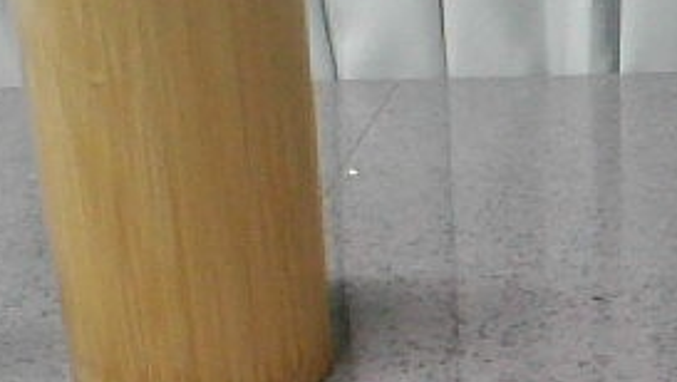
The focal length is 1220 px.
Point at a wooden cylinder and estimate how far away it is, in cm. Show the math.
Location: (164, 45)
Opposite edges: (43, 194), (317, 169)
Size in the image = √((317 − 43)² + (194 − 169)²) = 275 px
Real size ≈ 7.7 cm
Depth = focal length × real size ÷ size in the image = 1220 × 7.7 ÷ 275 = 34.2 cm
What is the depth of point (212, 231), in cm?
33.6
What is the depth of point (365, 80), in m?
0.781
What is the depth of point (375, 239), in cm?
50.3
